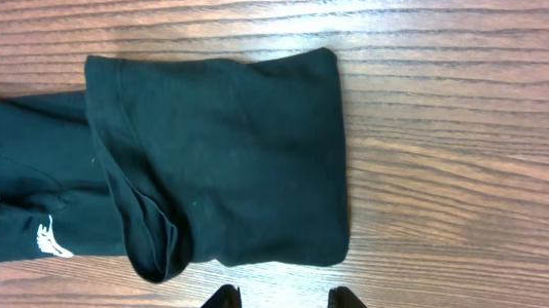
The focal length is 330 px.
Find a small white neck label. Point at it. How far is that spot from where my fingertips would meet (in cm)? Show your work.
Where the fingertips would meet: pixel (282, 303), depth ≈ 9.5 cm
Small white neck label: pixel (46, 242), depth ≈ 28.7 cm
Ahead = object depth − fingertip depth = 28.7 − 9.5 = 19.2 cm
Right of the fingertips ≈ -20.5 cm
Down from the fingertips ≈ 1.9 cm
Total distance = √(ahead² + right² + down²) = √(19.2² + (-20.5)² + 1.9²) = 28.2 cm
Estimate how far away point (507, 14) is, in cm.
19.7
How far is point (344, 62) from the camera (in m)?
0.217
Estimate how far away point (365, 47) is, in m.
0.213
